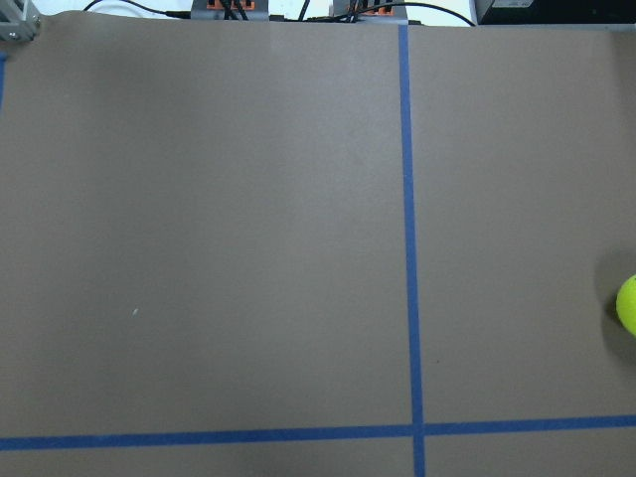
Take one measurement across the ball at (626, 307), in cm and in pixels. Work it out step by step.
Actual span ≈ 4.4 cm
Endpoints: (626, 280), (626, 328)
Apparent span = 328 - 280 = 48 px
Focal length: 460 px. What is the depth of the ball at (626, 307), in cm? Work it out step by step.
Depth = focal length × actual span / apparent span = 460 × 4.4 / 48 = 42.2 cm
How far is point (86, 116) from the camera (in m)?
0.447
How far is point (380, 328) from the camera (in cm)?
42.3
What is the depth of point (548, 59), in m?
0.493
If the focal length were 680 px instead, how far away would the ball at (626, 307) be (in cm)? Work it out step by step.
Depth = focal length × actual span / apparent span = 680 × 4.4 / 48 = 62.3 cm
